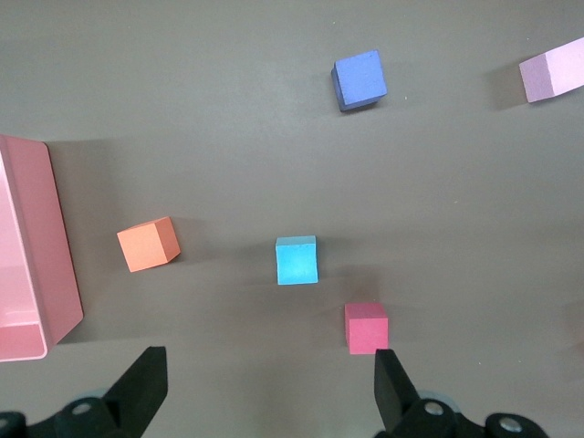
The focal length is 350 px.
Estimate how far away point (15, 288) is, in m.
0.591
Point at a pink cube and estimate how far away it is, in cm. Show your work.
Location: (366, 318)
Edges: (366, 303), (366, 353)
Size in the image = 353 - 303 = 50 px
Physical size ≈ 7.6 cm
Depth = focal length × physical size / size in the image = 350 × 7.6 / 50 = 53.2 cm
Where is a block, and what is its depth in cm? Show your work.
Location: (149, 244)
Edges: (123, 252), (176, 236)
Size in the image = √((176 - 123)² + (252 - 236)²) = 55 px
Physical size ≈ 7.9 cm
Depth = focal length × physical size / size in the image = 350 × 7.9 / 55 = 50.3 cm
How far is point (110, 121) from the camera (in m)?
0.543
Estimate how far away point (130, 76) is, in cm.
53.0
